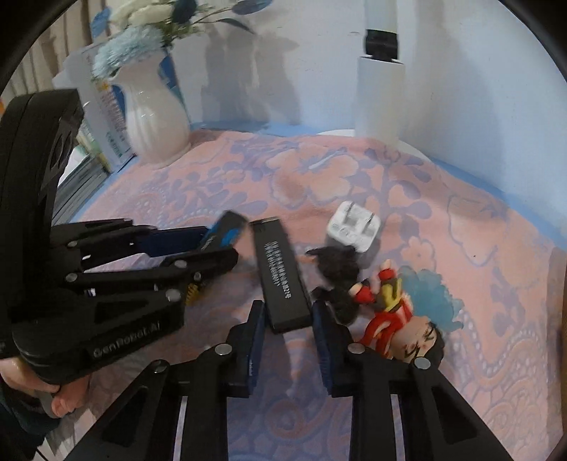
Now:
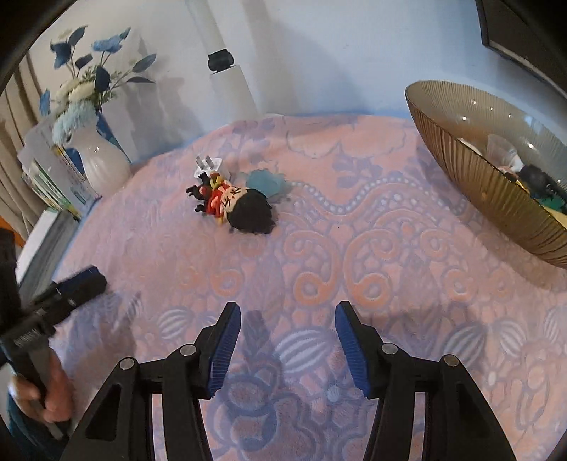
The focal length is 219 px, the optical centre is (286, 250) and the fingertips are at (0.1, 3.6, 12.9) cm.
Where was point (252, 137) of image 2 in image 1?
[400, 181]
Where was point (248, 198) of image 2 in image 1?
[430, 350]
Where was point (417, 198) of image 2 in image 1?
[537, 365]
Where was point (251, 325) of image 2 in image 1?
out of view
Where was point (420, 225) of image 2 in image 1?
[528, 399]
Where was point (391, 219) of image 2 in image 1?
[516, 391]
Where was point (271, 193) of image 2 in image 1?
[442, 327]
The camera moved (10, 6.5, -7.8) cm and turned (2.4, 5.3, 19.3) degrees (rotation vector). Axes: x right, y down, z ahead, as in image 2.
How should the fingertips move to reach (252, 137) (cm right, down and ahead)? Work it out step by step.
In image 1: (400, 181)
Lens distortion: too large to triangulate
Depth by eye: about 24.5 cm
Right of the camera: about -4.2 cm
Down from the camera: about -14.2 cm
Offset = (right, down, depth) - fingertips = (-4.2, -14.2, 24.5) - (0.1, 3.6, 12.9) = (-4.3, -17.8, 11.6) cm
Between the fingers? no
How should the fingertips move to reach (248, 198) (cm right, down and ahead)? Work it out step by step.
In image 1: (430, 350)
Lens distortion: too large to triangulate
Depth by eye: about 15.5 cm
Right of the camera = (x - centre x) * depth / focal length = (248 - 286) * 15.5 / 219 = -2.7 cm
Down from the camera = (y - centre y) * depth / focal length = (198 - 250) * 15.5 / 219 = -3.7 cm
Offset = (right, down, depth) - fingertips = (-2.7, -3.7, 15.5) - (0.1, 3.6, 12.9) = (-2.8, -7.3, 2.6) cm
Between the fingers? no
